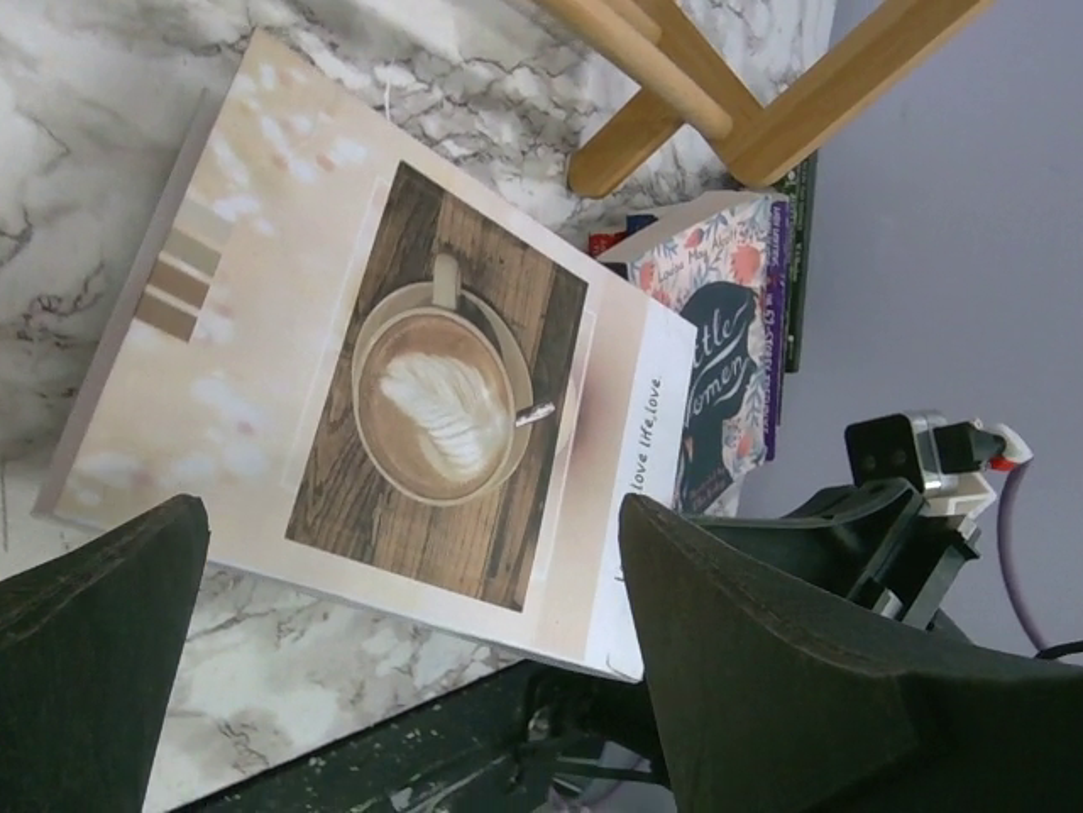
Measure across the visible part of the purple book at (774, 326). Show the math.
Physical span ≈ 19.0 cm
Endpoints: (768, 459), (780, 199)
Span in pixels = √((780 − 768)² + (459 − 199)²) = 260 px
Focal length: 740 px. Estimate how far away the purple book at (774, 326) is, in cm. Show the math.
Depth = focal length × physical span / span in pixels = 740 × 19.0 / 260 = 54.1 cm
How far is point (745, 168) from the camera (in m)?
0.36
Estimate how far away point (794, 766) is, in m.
0.08
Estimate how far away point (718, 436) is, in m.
0.49
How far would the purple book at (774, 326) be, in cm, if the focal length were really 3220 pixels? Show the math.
Depth = focal length × physical span / span in pixels = 3220 × 19.0 / 260 = 235.3 cm
